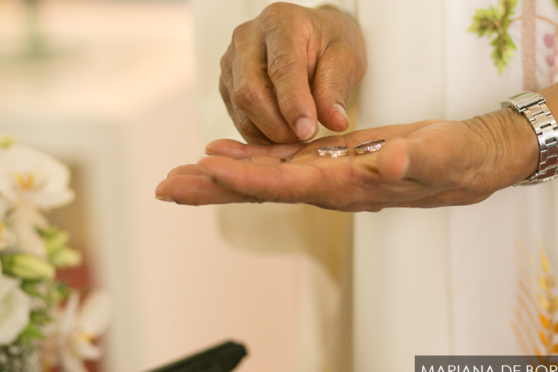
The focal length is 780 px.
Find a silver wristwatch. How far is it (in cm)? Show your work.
Location: (542, 134)
Opposite edges: (527, 91), (553, 178)
Span in pixels = sqrt((553 - 527)^2 + (178 - 91)^2) = 91 px
Physical span: about 4.6 cm
Depth = focal length * physical span / span in pixels = 780 * 4.6 / 91 = 39.4 cm
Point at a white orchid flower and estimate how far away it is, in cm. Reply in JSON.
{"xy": [82, 331], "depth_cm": 44.6}
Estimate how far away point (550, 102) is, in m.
0.400
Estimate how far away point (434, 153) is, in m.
0.334
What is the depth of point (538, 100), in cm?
39.8
